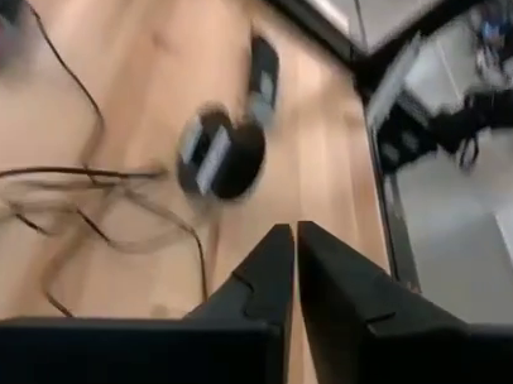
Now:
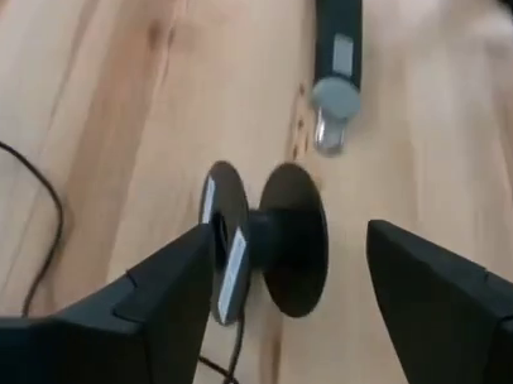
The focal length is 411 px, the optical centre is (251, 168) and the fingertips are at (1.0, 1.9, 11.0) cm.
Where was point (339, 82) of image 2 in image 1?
[263, 103]
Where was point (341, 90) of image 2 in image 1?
[264, 108]
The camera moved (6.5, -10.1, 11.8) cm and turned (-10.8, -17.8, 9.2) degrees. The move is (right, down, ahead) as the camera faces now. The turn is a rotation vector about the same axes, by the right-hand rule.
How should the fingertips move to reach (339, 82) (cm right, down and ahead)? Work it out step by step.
In image 1: (263, 103)
Lens distortion: small
With the camera's turn undone = (263, 103) rotated by (10.8, 17.8, -9.2) degrees = (381, 1)
Parallax in y = 1 - 82 = -81 px
Pixels from centre = 1 - 168 = -167 px
Depth = (focal length * move down - pixels from centre * move ahead) / parallax = (411 * (-10.1) - (-167) * 11.8) / (-81) = (-4151.1 - (-1970.6)) / (-81) = -2180.5 / (-81) = 26.9 cm
Right of the camera = (x - centre x) * depth / focal length = (339 - 251) * 26.9 / 411 = 5.8 cm
Down from the camera = (y - centre y) * depth / focal length = (82 - 168) * 26.9 / 411 = -5.6 cm
From the fingertips = (right, down, depth) - fingertips = (5.8, -5.6, 26.9) - (1.0, 1.9, 11.0) = (4.8, -7.5, 15.9) cm
If I closed now, would that point be between the fingertips? no
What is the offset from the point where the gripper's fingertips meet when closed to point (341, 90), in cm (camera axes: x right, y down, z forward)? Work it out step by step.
In image 1: (264, 108)
Lens distortion: small
With the camera's turn undone = (264, 108) rotated by (10.8, 17.8, -9.2) degrees = (383, 7)
Parallax in y = 7 - 90 = -83 px
Pixels from centre = 7 - 168 = -161 px
Depth = (focal length * move down - pixels from centre * move ahead) / parallax = (411 * (-10.1) - (-161) * 11.8) / (-83) = (-4151.1 - (-1899.8)) / (-83) = -2251.3 / (-83) = 27.1 cm
Right of the camera = (x - centre x) * depth / focal length = (341 - 251) * 27.1 / 411 = 5.9 cm
Down from the camera = (y - centre y) * depth / focal length = (90 - 168) * 27.1 / 411 = -5.1 cm
From the fingertips = (right, down, depth) - fingertips = (5.9, -5.1, 27.1) - (1.0, 1.9, 11.0) = (4.9, -7.0, 16.1) cm
If I closed now, would that point be between the fingertips? no
